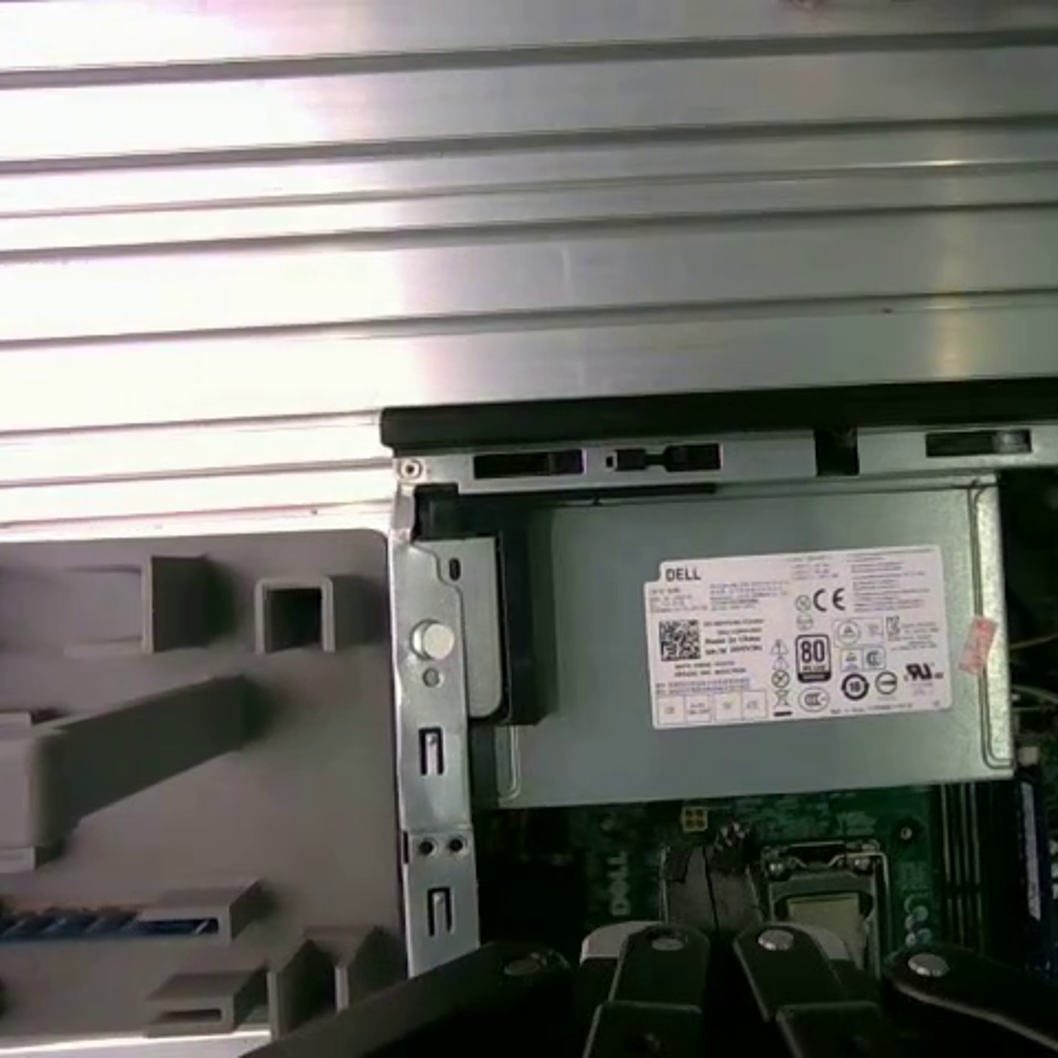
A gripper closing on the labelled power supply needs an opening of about 0.08 meters.
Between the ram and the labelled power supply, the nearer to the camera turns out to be the labelled power supply.
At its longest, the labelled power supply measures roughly 0.12 meters.
